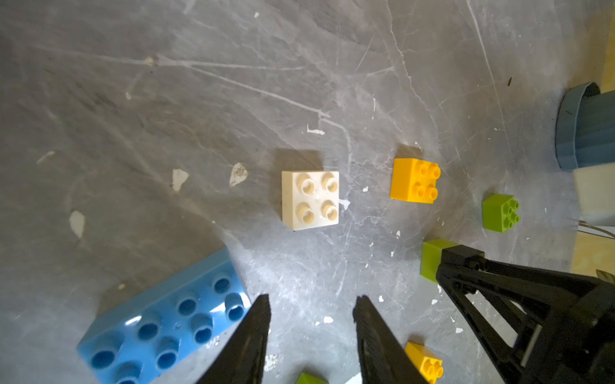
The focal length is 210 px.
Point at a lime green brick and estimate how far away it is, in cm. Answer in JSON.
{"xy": [500, 207], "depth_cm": 23.4}
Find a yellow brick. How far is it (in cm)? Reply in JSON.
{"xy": [415, 173], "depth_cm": 16.5}
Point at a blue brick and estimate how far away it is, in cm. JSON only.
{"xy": [148, 333], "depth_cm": 9.5}
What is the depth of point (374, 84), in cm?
16.4
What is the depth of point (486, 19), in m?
0.224
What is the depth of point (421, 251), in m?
0.207
